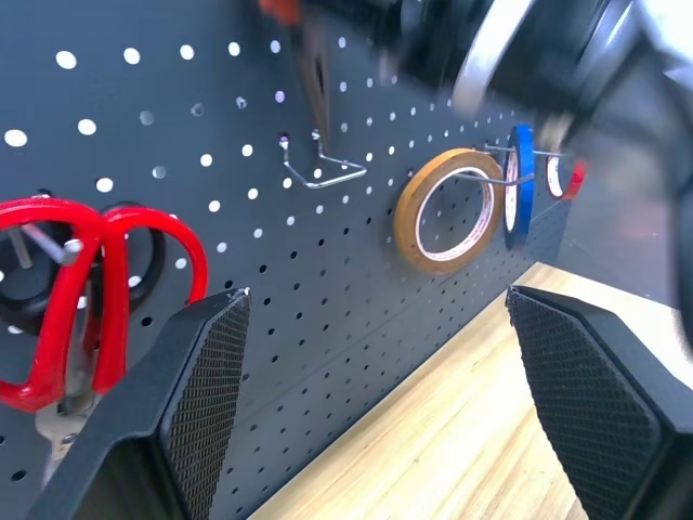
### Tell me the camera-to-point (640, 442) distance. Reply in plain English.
Roughly 62 mm from the viewpoint.

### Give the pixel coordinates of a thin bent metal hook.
(336, 179)

